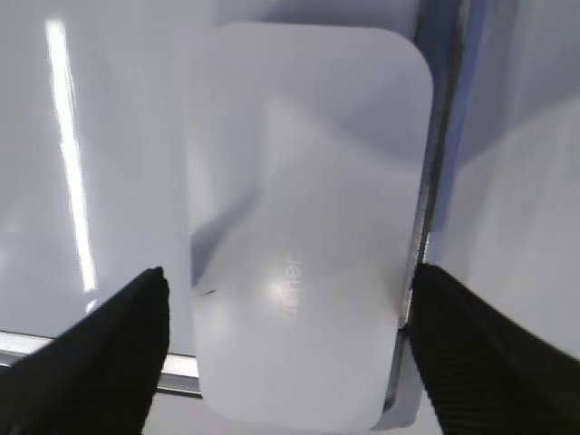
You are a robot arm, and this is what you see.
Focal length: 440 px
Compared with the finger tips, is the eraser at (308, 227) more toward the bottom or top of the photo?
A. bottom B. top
B
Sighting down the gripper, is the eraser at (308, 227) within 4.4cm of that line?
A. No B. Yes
B
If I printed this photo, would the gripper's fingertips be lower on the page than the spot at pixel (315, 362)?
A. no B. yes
A
